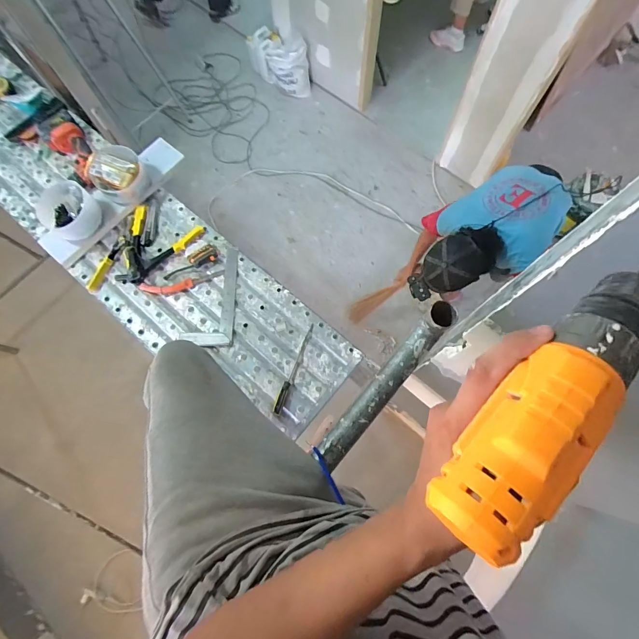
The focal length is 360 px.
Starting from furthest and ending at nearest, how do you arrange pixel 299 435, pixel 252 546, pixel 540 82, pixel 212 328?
pixel 540 82, pixel 212 328, pixel 299 435, pixel 252 546

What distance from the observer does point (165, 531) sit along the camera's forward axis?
401 mm

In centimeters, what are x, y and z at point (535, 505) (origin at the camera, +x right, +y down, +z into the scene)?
(10.1, 8.7, 17.0)

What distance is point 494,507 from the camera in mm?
168

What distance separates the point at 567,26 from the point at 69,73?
2.21 metres

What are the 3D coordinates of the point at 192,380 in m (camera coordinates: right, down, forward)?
(-0.189, 0.091, 0.539)

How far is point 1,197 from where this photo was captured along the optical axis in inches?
43.80

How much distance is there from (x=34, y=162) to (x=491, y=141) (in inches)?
90.45

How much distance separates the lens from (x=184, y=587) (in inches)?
13.52

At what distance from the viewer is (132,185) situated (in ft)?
3.46

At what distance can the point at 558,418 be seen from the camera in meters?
0.17

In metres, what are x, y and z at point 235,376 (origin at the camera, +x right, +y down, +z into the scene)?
(-0.225, 0.152, 0.972)

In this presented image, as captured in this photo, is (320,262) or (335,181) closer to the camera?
(320,262)

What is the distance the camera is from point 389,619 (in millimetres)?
304

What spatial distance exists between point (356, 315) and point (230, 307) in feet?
4.14

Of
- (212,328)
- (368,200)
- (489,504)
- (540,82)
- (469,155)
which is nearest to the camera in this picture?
(489,504)

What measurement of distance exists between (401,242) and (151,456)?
2136mm

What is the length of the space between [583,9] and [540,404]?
2051 mm

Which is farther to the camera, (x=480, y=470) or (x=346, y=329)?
(x=346, y=329)

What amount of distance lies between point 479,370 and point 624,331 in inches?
2.99

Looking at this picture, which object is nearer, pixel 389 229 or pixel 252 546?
pixel 252 546

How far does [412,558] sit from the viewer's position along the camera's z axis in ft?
0.79

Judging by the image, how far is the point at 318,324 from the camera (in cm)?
99.7
